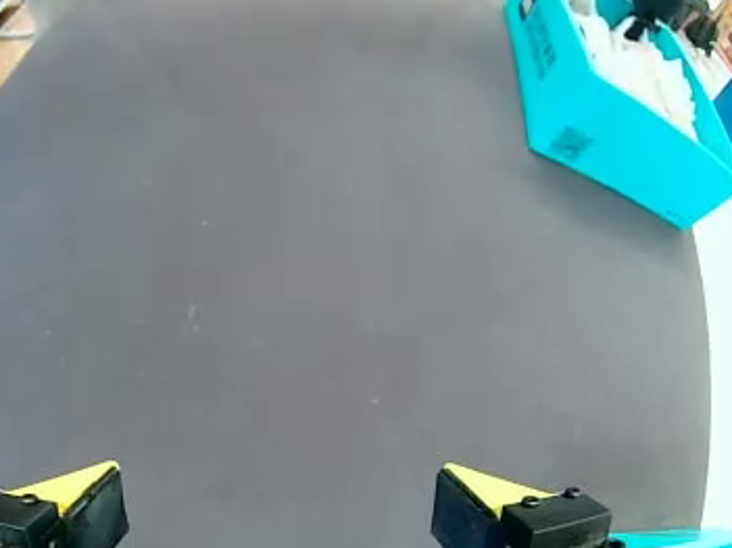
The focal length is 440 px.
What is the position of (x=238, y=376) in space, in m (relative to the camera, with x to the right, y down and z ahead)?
(-0.094, 0.077, 0.313)

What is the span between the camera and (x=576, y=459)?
35.8 cm

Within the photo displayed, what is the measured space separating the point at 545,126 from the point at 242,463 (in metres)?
0.470

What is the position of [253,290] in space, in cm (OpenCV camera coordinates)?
(-8.9, 1.3, 34.2)

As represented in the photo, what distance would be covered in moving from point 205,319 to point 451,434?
219 millimetres

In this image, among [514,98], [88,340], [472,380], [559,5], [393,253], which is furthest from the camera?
[514,98]

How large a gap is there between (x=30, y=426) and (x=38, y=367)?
0.049 meters

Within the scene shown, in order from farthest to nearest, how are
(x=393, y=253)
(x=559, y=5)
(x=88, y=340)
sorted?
(x=559, y=5)
(x=393, y=253)
(x=88, y=340)

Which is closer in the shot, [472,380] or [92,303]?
[92,303]

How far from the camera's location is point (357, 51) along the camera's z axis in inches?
19.34

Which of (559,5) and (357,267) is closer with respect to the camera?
(357,267)

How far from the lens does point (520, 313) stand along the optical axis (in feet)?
1.307

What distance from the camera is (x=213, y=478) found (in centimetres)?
27.9

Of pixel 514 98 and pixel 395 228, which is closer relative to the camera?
pixel 395 228

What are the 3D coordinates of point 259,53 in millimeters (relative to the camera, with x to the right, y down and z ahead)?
(-112, -260, 454)

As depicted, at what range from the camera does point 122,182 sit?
0.351 metres

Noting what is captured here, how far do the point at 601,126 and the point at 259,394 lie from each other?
1.469 feet

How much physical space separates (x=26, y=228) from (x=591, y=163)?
61.6 cm

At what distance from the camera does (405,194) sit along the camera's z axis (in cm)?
41.6

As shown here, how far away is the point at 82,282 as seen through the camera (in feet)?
1.009

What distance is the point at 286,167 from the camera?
396mm

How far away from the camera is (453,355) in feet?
1.195

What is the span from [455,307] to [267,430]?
190 mm
